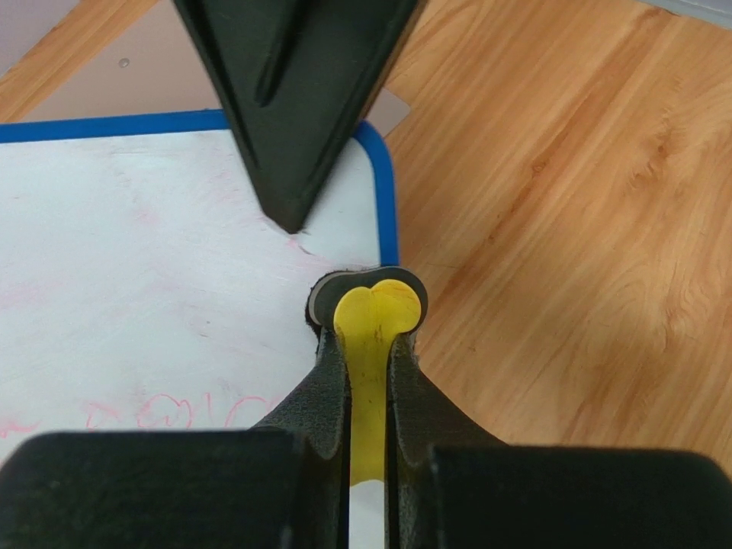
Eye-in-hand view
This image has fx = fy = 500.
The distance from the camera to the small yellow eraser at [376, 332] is fourteen centimetres.
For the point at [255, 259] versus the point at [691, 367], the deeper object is the point at [691, 367].
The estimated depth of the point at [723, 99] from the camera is twenty-nine centimetres.
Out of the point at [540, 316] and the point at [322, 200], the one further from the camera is the point at [540, 316].
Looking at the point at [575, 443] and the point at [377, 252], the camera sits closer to the point at [377, 252].
